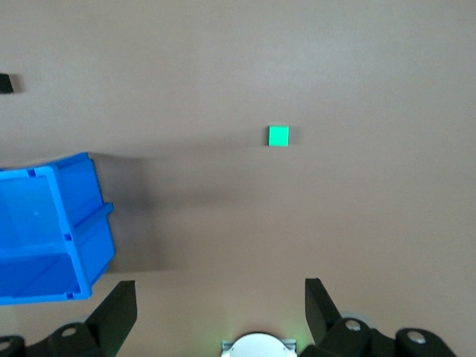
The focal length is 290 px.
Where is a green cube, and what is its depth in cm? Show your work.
Pixel: (278, 132)
Edge pixels: (268, 136), (288, 136)
Apparent size = 288 - 268 = 20 px
Actual size: about 3.8 cm
Distance = focal length * actual size / apparent size = 290 * 3.8 / 20 = 55.1 cm
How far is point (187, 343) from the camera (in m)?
0.726
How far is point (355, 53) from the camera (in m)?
0.518
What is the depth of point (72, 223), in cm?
48.7
